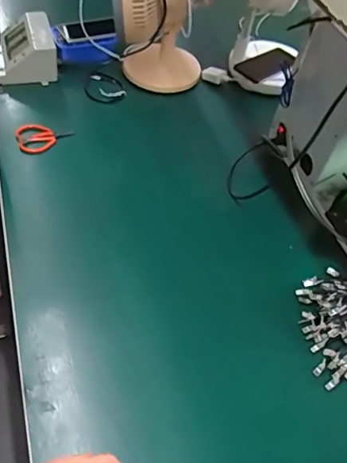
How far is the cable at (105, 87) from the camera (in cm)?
108.1
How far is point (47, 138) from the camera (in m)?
0.951
